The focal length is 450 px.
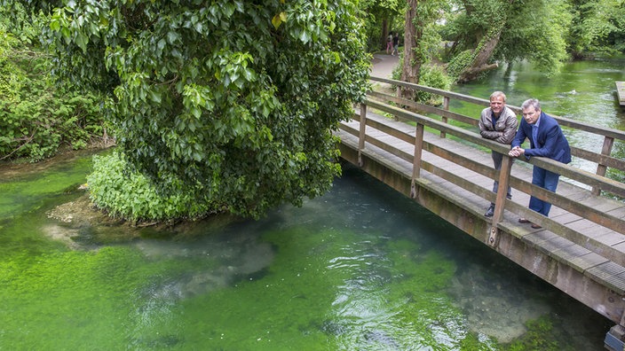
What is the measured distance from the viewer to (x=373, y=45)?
34594mm

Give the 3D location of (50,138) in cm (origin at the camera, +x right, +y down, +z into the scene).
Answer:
(-682, -96, 1173)

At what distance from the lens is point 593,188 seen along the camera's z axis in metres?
6.43

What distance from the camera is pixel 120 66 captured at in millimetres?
4500

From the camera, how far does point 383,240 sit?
761cm

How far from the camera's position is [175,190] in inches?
232

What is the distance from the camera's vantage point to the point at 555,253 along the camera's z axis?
4992 mm

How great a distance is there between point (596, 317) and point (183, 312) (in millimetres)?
5230

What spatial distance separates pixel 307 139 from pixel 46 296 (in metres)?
4.22

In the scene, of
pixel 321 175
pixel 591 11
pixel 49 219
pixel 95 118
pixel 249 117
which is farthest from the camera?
pixel 591 11

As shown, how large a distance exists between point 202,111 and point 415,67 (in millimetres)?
11952

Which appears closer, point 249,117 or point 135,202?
point 249,117

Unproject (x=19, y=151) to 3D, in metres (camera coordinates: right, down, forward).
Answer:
(-7.44, -0.62, 11.48)

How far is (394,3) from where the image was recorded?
15180mm

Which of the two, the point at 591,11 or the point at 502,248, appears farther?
the point at 591,11

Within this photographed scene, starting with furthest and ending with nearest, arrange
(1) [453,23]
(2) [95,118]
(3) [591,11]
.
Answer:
(3) [591,11] → (1) [453,23] → (2) [95,118]

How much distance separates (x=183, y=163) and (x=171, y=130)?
93 centimetres

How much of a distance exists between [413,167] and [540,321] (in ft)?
9.29

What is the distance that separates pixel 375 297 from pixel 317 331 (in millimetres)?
1037

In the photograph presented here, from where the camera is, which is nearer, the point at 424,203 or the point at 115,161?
the point at 424,203

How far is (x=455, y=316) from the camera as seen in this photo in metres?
5.71

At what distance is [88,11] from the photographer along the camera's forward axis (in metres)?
4.00

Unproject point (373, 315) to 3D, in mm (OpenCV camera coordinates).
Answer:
(782, 1798, 5801)
